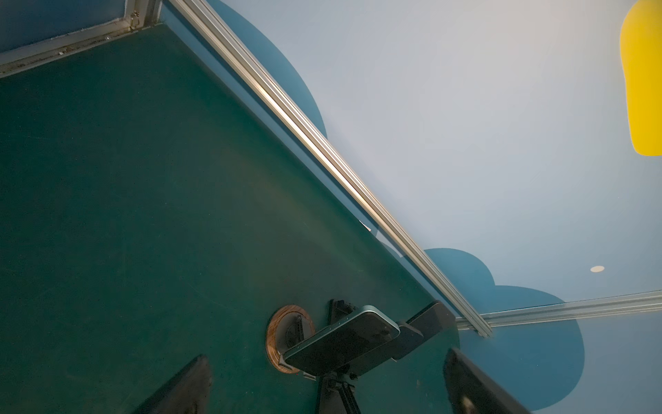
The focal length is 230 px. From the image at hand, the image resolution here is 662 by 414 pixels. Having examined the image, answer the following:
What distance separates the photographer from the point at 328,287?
0.465 meters

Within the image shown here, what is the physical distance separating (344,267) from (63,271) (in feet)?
1.381

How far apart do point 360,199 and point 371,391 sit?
36.8 cm

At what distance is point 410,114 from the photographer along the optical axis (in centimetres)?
42.4

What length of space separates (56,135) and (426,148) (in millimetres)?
540

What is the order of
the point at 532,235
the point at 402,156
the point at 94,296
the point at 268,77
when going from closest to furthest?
the point at 94,296 → the point at 268,77 → the point at 402,156 → the point at 532,235

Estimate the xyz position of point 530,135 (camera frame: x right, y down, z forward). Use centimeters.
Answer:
(35.7, -15.2, 40.4)

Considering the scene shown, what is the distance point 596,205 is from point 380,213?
1.392ft

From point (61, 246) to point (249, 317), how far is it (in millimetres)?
212

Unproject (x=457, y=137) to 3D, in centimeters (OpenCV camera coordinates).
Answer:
(24.7, -16.0, 43.4)

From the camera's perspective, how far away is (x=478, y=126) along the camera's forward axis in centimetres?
41.2

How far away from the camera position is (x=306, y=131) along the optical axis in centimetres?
44.5

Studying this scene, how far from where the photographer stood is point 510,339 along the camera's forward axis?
0.757 m

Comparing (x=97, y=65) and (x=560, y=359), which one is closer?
(x=97, y=65)

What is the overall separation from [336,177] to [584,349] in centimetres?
82.4

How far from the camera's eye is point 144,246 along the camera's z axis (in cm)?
27.4

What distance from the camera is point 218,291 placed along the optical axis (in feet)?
1.035

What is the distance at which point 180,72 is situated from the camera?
386mm

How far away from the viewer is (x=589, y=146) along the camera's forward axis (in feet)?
1.295

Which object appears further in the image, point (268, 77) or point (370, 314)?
point (268, 77)

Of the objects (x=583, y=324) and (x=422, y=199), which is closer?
(x=422, y=199)

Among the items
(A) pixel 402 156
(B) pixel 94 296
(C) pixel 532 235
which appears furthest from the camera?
(C) pixel 532 235

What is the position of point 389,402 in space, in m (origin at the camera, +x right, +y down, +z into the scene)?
(0.133, 0.337, 0.482)
